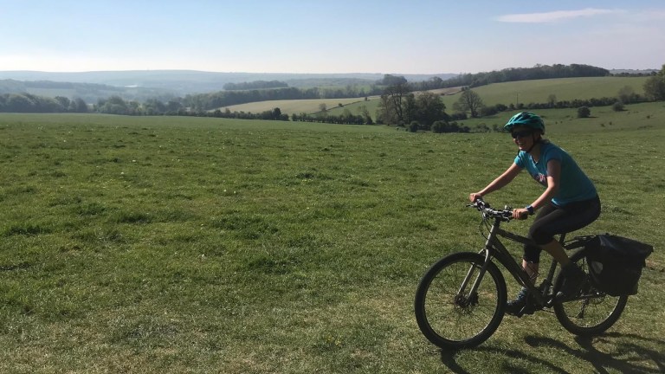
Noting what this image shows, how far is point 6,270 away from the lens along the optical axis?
6363 millimetres

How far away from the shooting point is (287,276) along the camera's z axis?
6543 mm

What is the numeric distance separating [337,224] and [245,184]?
14.8 ft

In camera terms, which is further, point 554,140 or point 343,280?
point 554,140

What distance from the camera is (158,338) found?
15.5 ft

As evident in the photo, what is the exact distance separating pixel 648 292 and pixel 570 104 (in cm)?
6878

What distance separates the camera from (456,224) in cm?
966

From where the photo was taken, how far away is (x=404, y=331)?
200 inches

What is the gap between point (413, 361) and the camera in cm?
450

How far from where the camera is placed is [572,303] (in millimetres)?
5340

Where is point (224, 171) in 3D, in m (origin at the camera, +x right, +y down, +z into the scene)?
(-3.65, -0.51, 14.63)

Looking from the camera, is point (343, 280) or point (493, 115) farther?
point (493, 115)

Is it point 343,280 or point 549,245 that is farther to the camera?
point 343,280

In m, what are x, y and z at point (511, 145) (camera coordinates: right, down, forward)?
(10.36, -2.38, 25.02)

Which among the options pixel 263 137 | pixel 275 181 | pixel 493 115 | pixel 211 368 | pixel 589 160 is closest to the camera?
pixel 211 368

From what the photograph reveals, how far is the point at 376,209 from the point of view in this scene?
1048 centimetres

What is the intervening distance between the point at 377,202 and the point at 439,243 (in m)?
3.09

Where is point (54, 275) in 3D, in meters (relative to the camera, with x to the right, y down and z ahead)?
(-4.02, 1.29, 6.25)

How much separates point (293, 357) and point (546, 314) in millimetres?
3433

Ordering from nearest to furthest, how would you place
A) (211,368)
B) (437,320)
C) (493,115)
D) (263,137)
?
(211,368) < (437,320) < (263,137) < (493,115)

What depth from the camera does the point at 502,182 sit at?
5.22 m

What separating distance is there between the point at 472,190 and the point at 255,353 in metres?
10.6

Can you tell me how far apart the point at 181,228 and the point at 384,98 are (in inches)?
2119
